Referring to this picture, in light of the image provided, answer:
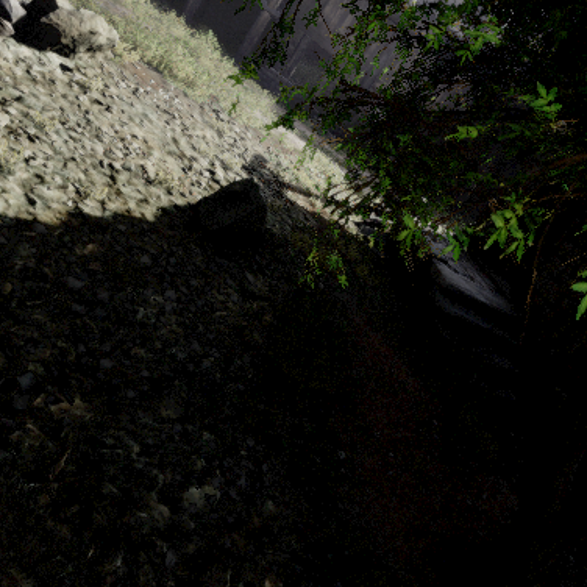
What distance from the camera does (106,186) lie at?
6.84 meters

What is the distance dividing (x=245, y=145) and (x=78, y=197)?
19.9ft

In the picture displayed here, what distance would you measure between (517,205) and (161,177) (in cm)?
739

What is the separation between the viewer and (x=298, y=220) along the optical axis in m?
10.0

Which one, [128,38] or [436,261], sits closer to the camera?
[436,261]

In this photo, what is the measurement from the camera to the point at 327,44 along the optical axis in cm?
2062

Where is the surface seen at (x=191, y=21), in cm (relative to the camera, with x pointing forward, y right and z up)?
(1926, -385, 1061)

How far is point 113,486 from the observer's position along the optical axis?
4.00 metres

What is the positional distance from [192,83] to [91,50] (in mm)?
3774

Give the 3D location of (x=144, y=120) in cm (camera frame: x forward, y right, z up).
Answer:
(907, -262, 313)

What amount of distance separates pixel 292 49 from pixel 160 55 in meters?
10.4

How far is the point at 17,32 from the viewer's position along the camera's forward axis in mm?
7993

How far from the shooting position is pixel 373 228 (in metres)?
12.4

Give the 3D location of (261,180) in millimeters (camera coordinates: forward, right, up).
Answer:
(10528, -621, 2430)

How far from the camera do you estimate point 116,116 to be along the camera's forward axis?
8497 millimetres

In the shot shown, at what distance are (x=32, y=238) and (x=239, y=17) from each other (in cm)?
1839

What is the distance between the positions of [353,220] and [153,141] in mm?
5589

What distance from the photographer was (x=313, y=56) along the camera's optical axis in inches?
1157

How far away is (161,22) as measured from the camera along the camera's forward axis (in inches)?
600
